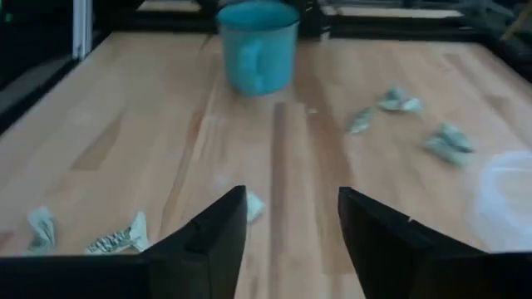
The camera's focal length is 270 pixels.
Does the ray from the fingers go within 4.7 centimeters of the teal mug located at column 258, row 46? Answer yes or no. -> no
